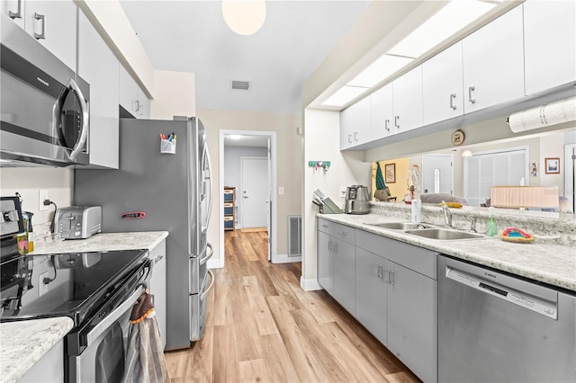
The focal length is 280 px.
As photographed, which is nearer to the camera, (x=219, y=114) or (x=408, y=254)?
(x=408, y=254)

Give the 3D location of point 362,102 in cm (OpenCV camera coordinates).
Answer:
(79, -96, 302)

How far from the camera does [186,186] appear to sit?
2119mm

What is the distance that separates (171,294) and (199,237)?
449 mm

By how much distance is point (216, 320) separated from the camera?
2.60 meters

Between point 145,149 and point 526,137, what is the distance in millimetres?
2504

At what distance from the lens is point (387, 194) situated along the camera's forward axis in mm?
3152

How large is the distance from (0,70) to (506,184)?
2.57 metres

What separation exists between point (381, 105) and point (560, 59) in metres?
1.45

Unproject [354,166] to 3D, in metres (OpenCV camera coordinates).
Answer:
(0.83, -0.31, 3.54)

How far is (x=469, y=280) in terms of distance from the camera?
1.31m

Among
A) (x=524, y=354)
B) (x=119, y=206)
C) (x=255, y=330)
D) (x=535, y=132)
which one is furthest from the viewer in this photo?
(x=255, y=330)

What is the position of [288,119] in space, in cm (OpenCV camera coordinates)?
(1, -123, 480)

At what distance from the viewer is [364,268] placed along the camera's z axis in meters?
2.24

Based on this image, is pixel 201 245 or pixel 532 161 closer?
pixel 532 161

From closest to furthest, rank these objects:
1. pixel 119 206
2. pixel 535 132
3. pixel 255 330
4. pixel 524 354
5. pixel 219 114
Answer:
pixel 524 354
pixel 535 132
pixel 119 206
pixel 255 330
pixel 219 114

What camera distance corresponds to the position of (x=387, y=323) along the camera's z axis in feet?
6.35

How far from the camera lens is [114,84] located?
1886 millimetres

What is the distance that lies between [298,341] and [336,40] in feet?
8.54

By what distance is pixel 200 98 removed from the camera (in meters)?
4.04

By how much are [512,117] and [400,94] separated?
918 millimetres

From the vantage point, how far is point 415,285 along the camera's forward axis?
1.67 meters

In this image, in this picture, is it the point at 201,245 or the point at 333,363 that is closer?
the point at 333,363
